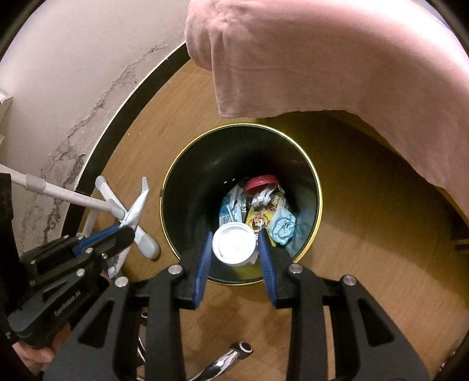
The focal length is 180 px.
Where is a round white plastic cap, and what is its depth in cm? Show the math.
Pixel: (234, 247)
Opposite edges: (222, 262), (245, 225)
Size in pixels = √((245 − 222)² + (262 − 225)²) = 44 px
Real size ≈ 2.9 cm
Depth = focal length × real size ÷ size in pixels = 180 × 2.9 ÷ 44 = 11.9 cm
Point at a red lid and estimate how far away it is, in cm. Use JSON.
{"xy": [261, 182], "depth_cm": 38.3}
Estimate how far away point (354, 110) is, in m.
0.212
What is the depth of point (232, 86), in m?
0.259
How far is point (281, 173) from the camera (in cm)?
37.0
